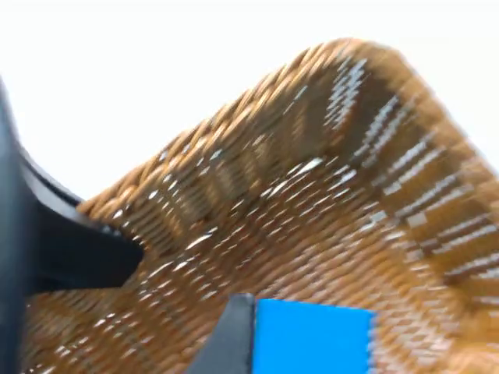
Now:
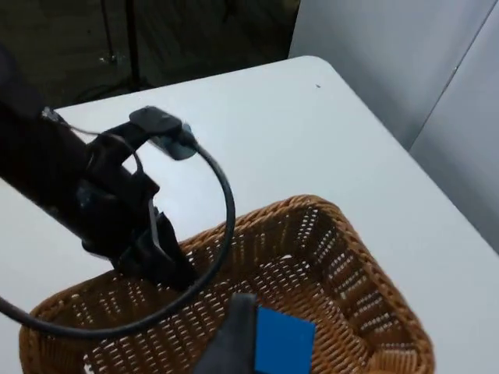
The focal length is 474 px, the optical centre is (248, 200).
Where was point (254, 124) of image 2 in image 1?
out of view
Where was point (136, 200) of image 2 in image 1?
moved
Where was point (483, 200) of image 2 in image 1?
out of view
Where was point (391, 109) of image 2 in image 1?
out of view
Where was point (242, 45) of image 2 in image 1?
out of view
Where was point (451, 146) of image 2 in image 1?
out of view
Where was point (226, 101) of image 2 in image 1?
out of view
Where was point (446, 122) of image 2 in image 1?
out of view
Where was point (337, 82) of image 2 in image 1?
out of view
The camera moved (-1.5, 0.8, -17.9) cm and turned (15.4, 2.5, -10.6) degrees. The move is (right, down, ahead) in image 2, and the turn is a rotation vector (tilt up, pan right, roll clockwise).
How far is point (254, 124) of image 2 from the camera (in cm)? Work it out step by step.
Match in image 1: out of view, so can't triangulate
Estimated depth ≈ 74.7 cm
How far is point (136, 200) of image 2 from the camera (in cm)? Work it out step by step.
Match in image 1: it moved, so can't triangulate
Estimated depth ≈ 33.4 cm
